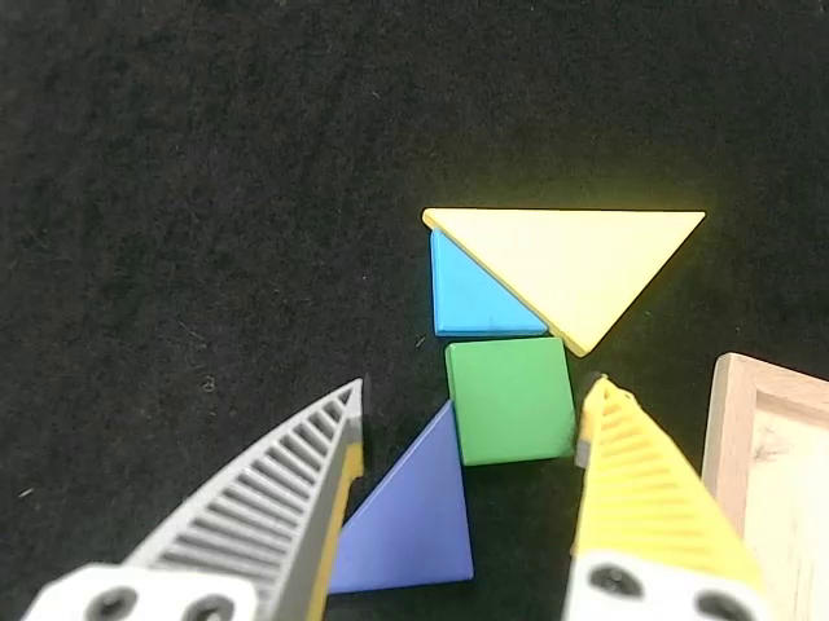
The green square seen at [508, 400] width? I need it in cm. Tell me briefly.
Around 3.5 cm, I'd say.
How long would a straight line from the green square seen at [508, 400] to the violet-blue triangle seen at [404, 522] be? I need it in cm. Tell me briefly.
Roughly 4.5 cm in a straight line.
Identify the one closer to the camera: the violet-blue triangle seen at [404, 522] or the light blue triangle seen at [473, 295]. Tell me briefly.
It looks like the violet-blue triangle is nearer.
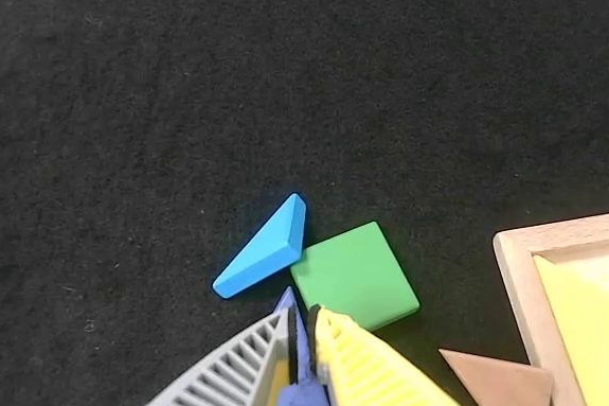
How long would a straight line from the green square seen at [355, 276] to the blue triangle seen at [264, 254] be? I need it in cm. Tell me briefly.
Roughly 3.2 cm in a straight line.
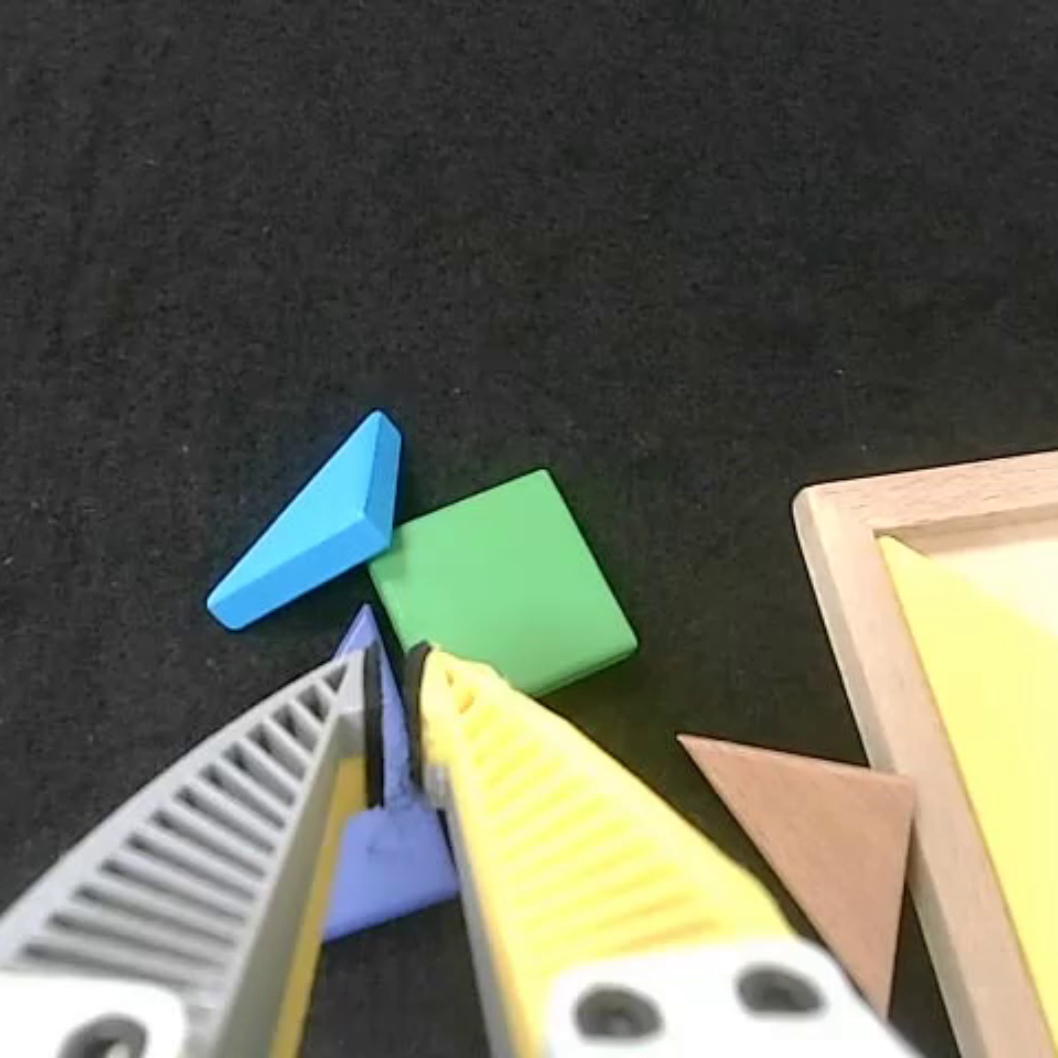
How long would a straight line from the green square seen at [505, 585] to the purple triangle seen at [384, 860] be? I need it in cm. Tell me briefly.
Roughly 4.8 cm in a straight line.
